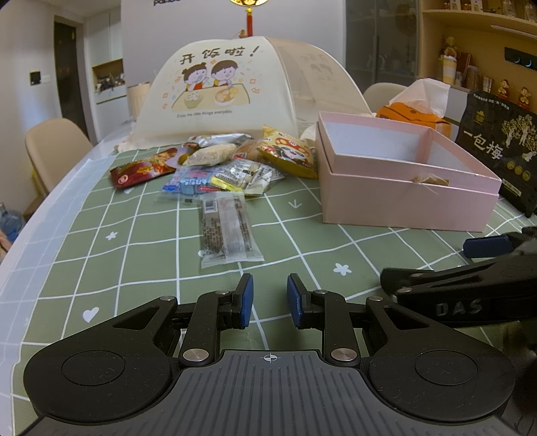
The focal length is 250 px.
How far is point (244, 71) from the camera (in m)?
0.430
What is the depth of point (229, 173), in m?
0.279
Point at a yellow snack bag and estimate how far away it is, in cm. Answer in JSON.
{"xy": [280, 149], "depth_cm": 30.1}
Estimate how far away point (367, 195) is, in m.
0.215
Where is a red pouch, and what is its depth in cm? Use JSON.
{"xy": [138, 171], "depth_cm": 32.1}
